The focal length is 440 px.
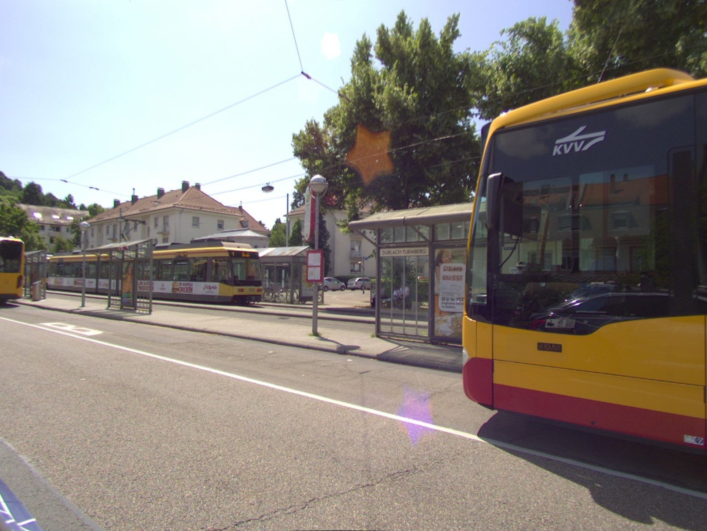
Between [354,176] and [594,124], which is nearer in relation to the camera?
[594,124]

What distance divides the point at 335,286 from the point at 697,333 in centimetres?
4371

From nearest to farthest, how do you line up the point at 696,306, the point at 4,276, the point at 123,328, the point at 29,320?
the point at 696,306 < the point at 123,328 < the point at 29,320 < the point at 4,276

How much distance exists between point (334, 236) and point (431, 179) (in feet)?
121

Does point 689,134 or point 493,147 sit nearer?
point 689,134

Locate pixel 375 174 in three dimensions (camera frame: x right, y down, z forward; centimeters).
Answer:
(109, -442, 2207)

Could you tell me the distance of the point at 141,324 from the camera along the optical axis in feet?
42.2

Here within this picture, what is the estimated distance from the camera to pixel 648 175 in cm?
333

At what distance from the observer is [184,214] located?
194 feet

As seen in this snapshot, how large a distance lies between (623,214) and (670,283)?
0.61 metres

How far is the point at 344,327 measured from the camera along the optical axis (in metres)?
12.3

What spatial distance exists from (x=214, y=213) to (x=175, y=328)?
5315cm

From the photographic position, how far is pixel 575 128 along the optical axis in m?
3.61

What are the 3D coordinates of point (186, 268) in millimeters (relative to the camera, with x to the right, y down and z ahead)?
(-8977, 181, 23419)

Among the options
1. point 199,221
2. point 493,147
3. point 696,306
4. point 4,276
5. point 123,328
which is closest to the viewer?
point 696,306

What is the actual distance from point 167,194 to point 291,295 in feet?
173

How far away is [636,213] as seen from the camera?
11.1 feet

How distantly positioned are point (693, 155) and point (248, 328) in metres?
9.92

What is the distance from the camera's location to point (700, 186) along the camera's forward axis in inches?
123

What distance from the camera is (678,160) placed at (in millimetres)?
3198

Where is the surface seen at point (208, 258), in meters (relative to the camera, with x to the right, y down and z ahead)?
(-7.48, -0.34, 22.39)

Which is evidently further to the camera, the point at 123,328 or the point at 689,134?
the point at 123,328

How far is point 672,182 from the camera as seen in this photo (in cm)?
342
